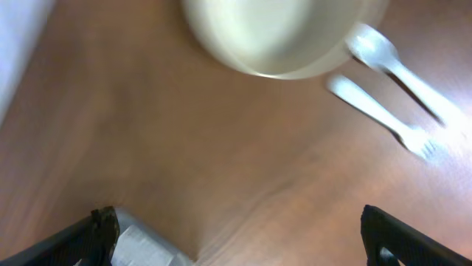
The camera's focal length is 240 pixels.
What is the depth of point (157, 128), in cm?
33.9
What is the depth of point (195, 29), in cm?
29.8
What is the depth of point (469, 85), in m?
0.264
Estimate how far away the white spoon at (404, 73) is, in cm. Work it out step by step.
Real size ≈ 16.7 cm
Edge pixels: (354, 34), (467, 123)
Size in the image = sqrt((467 - 354)^2 + (123 - 34)^2) = 144 px
Distance = focal length * real size / size in the image = 240 * 16.7 / 144 = 27.8 cm
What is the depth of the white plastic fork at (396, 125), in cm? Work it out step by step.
Real size ≈ 15.3 cm
Edge pixels: (332, 77), (433, 153)
Size in the image = sqrt((433 - 332)^2 + (153 - 77)^2) = 126 px
Distance = focal length * real size / size in the image = 240 * 15.3 / 126 = 29.1 cm
